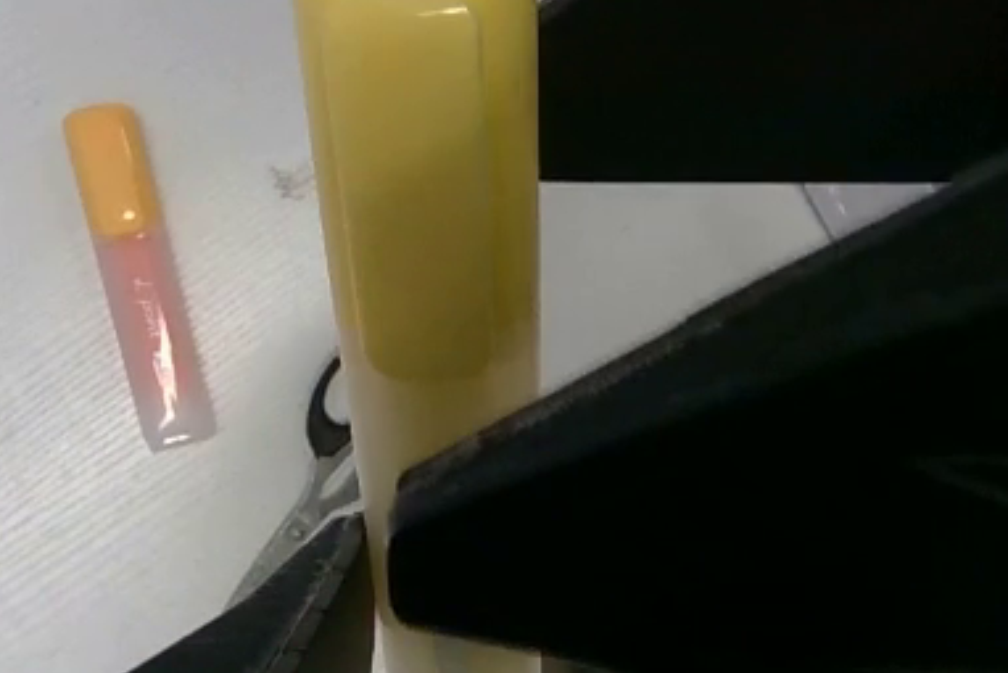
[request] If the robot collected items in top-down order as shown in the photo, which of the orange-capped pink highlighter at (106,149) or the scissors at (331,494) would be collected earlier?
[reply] the orange-capped pink highlighter
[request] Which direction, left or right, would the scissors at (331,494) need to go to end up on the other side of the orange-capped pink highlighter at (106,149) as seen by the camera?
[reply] left
